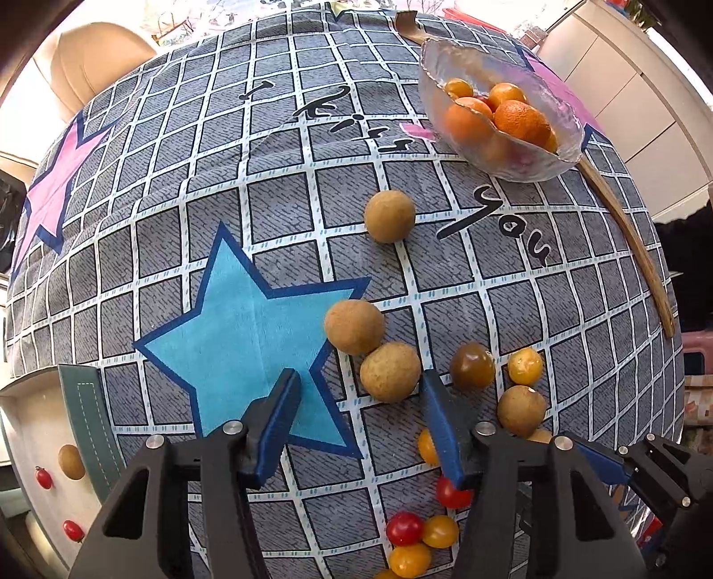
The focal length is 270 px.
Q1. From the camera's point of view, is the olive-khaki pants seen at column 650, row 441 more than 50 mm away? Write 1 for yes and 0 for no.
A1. Not in view.

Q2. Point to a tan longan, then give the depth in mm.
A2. column 390, row 372, 109 mm

